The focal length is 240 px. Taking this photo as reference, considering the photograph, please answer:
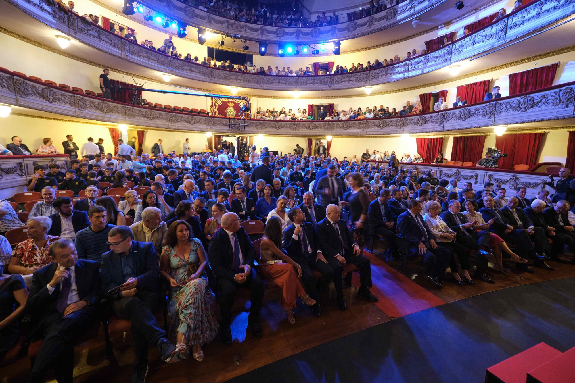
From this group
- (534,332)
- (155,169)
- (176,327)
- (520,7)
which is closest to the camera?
(176,327)

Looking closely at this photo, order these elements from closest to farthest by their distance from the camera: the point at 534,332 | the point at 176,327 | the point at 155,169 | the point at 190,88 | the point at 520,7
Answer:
the point at 176,327 < the point at 534,332 < the point at 155,169 < the point at 520,7 < the point at 190,88

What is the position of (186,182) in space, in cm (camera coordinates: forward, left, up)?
(429, 181, 15)

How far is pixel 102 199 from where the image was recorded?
296 centimetres

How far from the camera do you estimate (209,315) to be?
2.30 meters

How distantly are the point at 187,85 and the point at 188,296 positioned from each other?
1591cm

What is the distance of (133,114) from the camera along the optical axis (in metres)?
11.4

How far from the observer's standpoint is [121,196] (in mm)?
4891

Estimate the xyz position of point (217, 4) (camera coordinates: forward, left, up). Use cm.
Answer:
(1595, 463, 1244)

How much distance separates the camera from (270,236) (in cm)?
283

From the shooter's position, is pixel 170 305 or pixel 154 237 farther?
pixel 154 237

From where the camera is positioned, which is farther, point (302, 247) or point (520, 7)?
point (520, 7)

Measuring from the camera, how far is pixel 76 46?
31.4ft

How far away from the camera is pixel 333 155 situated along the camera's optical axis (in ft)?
56.9

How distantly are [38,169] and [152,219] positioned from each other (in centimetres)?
455

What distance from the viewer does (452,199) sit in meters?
4.54

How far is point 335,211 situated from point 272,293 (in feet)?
4.67

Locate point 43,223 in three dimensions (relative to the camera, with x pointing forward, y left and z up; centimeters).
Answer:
(229, 232, -30)

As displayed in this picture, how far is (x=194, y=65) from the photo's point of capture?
14.2 metres

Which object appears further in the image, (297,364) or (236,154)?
(236,154)

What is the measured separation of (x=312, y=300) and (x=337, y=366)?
0.74m

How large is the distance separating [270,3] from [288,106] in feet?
26.7

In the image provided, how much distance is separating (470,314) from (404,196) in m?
2.39
